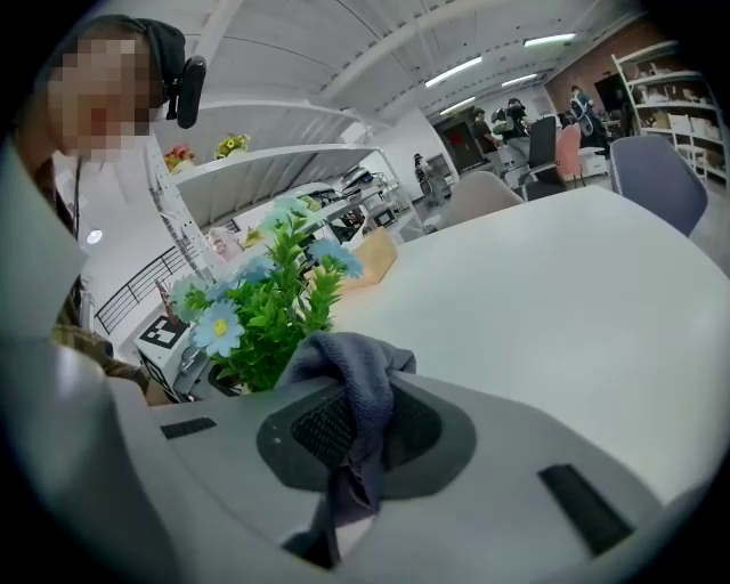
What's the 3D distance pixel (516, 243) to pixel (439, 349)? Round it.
My estimate is 0.20 m.
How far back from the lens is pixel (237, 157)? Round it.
I'd estimate 0.55 m.
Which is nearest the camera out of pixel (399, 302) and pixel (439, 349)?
Pixel (439, 349) is in front.
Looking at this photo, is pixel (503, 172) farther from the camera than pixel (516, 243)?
yes
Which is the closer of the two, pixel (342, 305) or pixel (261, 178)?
The closer one is pixel (342, 305).
